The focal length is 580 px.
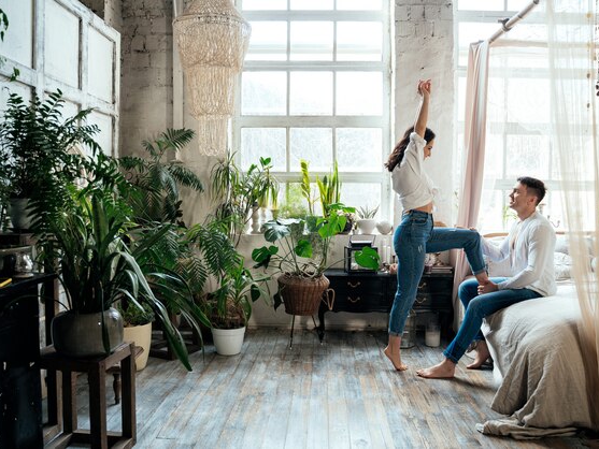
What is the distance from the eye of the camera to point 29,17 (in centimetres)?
343

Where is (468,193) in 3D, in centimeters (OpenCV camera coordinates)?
(131, -24, 450)

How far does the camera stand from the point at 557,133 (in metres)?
2.75

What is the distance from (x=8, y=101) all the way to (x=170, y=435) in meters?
1.87

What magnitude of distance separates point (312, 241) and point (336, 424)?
2154mm

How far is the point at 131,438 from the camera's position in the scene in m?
2.76

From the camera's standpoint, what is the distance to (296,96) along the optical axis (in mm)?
5629

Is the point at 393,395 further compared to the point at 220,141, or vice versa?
the point at 220,141

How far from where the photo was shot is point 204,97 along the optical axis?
4070 millimetres

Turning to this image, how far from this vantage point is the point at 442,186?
5.21 m

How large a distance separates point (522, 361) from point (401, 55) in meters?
3.17

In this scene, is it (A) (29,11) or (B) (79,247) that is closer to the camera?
(B) (79,247)

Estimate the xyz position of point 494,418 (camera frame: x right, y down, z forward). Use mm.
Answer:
(1059, 1057, 3157)

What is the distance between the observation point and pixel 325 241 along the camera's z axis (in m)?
4.94

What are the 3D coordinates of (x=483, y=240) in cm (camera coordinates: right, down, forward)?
(131, 11, 414)

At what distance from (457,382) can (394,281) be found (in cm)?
129

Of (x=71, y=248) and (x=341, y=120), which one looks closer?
(x=71, y=248)

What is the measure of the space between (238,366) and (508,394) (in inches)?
73.9

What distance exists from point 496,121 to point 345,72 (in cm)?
187

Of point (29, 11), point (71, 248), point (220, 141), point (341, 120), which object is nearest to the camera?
point (71, 248)

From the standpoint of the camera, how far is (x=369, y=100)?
5.63 metres

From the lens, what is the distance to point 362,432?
117 inches

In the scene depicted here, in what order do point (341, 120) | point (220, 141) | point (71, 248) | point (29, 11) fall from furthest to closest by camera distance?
point (341, 120)
point (220, 141)
point (29, 11)
point (71, 248)
